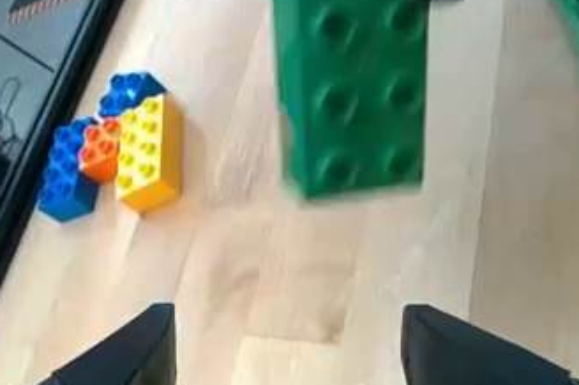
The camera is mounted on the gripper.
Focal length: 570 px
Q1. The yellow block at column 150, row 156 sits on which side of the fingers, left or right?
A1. Left

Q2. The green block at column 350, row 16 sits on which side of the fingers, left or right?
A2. Right

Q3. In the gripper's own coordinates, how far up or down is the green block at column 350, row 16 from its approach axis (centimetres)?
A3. 5.9 centimetres up

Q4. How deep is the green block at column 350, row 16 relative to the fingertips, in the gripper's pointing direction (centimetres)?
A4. 3.2 centimetres

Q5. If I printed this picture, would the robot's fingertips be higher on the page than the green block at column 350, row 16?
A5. No

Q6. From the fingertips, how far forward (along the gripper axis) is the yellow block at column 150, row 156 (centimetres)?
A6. 21.5 centimetres

